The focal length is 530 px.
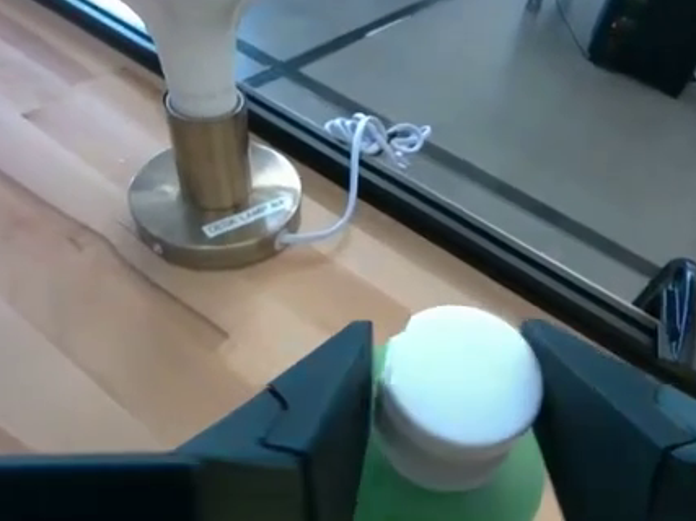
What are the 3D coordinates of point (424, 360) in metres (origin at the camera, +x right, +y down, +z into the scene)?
(0.013, 0.017, 0.088)

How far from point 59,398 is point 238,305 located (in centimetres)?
8.9

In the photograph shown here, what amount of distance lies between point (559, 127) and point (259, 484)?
84.37 inches

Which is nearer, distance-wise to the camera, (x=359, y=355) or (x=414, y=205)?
(x=359, y=355)

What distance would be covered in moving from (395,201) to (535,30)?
8.361ft

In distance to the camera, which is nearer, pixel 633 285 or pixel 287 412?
pixel 287 412

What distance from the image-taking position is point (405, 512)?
0.095 m

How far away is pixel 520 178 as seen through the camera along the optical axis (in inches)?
68.64

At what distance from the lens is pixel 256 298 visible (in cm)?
29.4

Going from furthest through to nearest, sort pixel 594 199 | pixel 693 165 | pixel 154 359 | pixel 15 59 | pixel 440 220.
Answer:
pixel 693 165
pixel 594 199
pixel 15 59
pixel 440 220
pixel 154 359

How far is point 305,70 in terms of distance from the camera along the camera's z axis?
205.8cm

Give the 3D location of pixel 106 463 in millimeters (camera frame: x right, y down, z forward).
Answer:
(-16, 13, 37)

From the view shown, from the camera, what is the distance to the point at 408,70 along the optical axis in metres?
2.124

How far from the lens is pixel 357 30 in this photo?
230.8cm

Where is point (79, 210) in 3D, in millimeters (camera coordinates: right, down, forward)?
(-155, -29, 327)

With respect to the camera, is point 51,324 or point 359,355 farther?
point 51,324

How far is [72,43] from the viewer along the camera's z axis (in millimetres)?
445

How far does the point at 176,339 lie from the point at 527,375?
0.723 ft

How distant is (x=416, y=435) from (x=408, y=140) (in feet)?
1.139

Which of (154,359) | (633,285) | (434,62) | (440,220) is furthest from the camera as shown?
(434,62)

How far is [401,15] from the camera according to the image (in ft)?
8.027

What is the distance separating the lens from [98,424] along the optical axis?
244mm

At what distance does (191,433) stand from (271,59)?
2045mm
